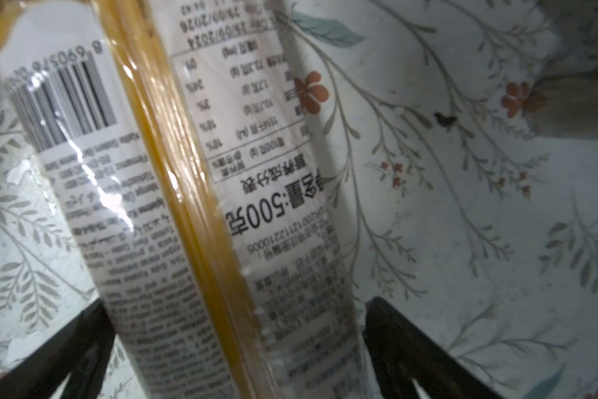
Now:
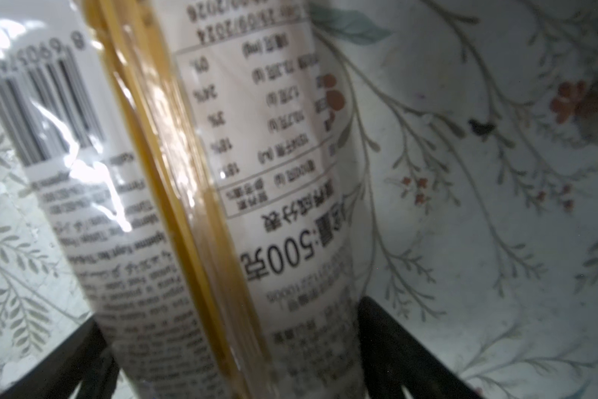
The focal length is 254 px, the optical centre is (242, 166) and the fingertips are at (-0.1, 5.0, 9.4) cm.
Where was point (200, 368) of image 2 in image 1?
[195, 322]
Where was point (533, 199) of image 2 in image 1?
[495, 184]
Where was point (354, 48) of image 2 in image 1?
[335, 50]
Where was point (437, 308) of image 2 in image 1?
[418, 287]
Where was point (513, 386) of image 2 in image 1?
[494, 368]
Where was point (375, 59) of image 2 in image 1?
[353, 59]
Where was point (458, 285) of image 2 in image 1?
[436, 265]
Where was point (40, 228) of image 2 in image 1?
[58, 203]
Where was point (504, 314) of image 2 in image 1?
[480, 294]
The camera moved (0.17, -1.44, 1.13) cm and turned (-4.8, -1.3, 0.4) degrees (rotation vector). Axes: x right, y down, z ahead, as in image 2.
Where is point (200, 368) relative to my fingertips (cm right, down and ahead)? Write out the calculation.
In image 1: (195, 322)
Lens distortion: small
With the camera's turn undone = (195, 322) rotated by (4.8, 1.3, -0.4) degrees = (204, 294)
Shift in y = 294 - 368 = -74 px
Pixels from centre = 294 - 166 = 128 px
Depth = (focal length * move down - pixels from centre * move ahead) / shift = (254 * (-1.44) - 128 * 1.13) / (-74) = (-365.76 - 144.64) / (-74) = -510.4 / (-74) = 6.9 cm
Right of the camera: about -1.1 cm
Down from the camera: about 5.2 cm
Offset = (right, down, depth) - fingertips = (-1.1, 5.2, 6.9) - (-0.1, 5.0, 9.4) = (-1.0, 0.2, -2.5) cm
Between the fingers? maybe
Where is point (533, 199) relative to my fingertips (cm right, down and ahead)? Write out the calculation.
In image 1: (495, 184)
Lens distortion: small
With the camera's turn undone = (495, 184) rotated by (4.8, 1.3, -0.4) degrees = (506, 161)
Shift in y = 161 - 199 = -38 px
Pixels from centre = 161 - 166 = -5 px
Depth = (focal length * move down - pixels from centre * move ahead) / shift = (254 * (-1.44) - (-5) * 1.13) / (-38) = (-365.76 - (-5.65)) / (-38) = -360.11 / (-38) = 9.5 cm
Right of the camera = (x - centre x) * depth / focal length = (533 - 242) * 9.5 / 254 = 10.9 cm
Down from the camera = (y - centre y) * depth / focal length = (199 - 166) * 9.5 / 254 = 1.2 cm
Offset = (right, down, depth) - fingertips = (10.9, 1.2, 9.5) - (-0.1, 5.0, 9.4) = (11.0, -3.8, 0.1) cm
Between the fingers? no
